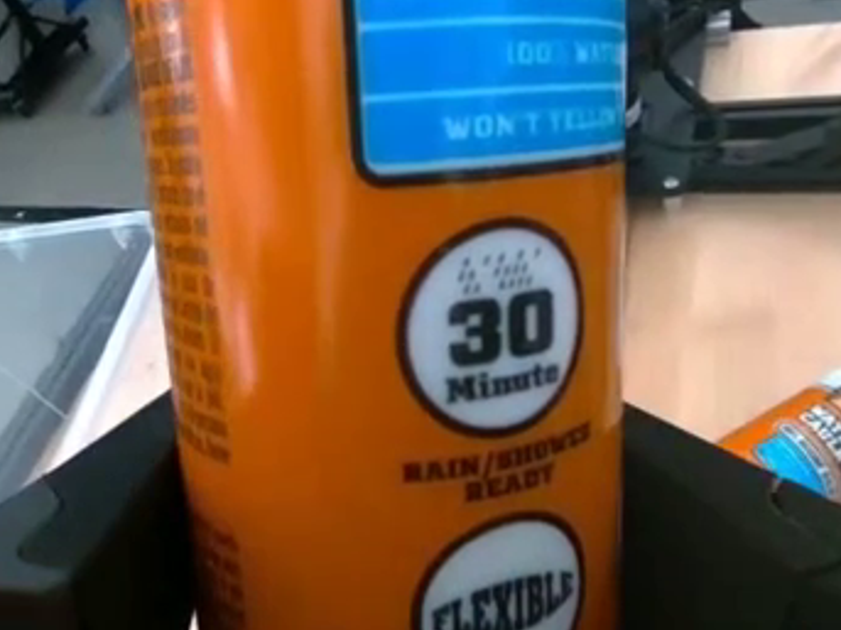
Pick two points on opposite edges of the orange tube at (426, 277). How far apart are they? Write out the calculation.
True size ~ 4.3 cm
Edges: (163, 277), (619, 277)
Size in pixels = 619 - 163 = 456 px
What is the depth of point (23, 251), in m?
0.542
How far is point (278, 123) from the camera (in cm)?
6.4
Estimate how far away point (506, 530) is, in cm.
7.1
